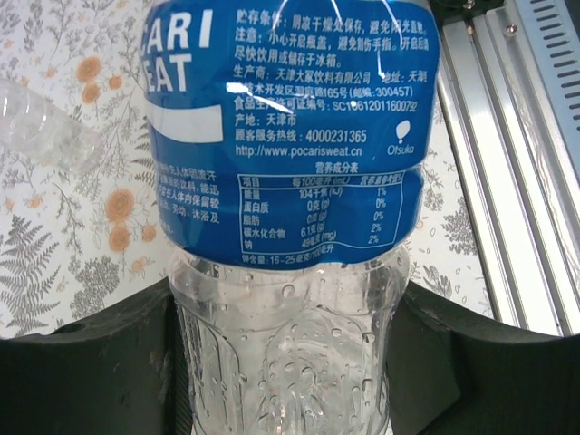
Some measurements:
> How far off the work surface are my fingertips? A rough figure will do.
The tips are 199 mm up.
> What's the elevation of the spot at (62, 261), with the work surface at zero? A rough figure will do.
Its height is 0 mm.
